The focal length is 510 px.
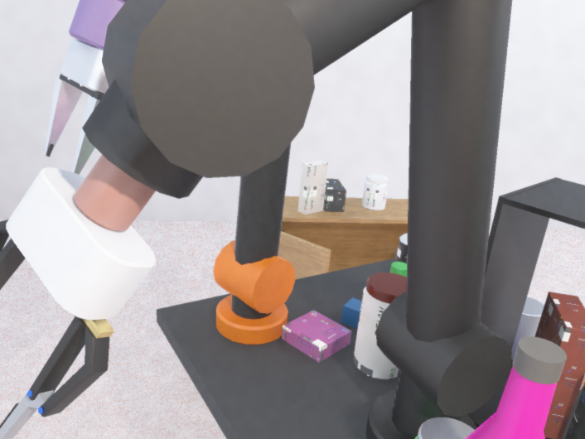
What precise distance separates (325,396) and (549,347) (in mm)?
433

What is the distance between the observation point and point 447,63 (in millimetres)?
435

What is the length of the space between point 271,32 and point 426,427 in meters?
0.395

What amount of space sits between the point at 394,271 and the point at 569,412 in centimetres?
30.0

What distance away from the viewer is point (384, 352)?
63.0cm

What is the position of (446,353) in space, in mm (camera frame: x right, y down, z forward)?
(162, 141, 544)

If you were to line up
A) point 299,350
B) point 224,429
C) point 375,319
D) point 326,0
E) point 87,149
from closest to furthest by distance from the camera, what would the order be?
point 326,0, point 87,149, point 224,429, point 375,319, point 299,350

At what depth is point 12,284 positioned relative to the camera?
243.0cm

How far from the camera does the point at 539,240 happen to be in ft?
2.408

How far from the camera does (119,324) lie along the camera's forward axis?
2.194m

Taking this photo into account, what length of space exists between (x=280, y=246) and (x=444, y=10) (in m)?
1.160

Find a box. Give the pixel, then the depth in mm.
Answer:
(316, 335), 825 mm

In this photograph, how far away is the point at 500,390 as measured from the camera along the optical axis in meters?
0.766

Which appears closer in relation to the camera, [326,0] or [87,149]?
[326,0]

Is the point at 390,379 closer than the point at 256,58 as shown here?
No

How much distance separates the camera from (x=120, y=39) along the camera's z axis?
11.67 inches

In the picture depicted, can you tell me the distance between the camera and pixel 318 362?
80.5 centimetres

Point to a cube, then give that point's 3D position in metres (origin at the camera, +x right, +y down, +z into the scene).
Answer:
(351,313), at (0.103, 0.165, 0.898)

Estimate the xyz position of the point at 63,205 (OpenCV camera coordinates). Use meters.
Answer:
(-0.148, -0.009, 0.329)
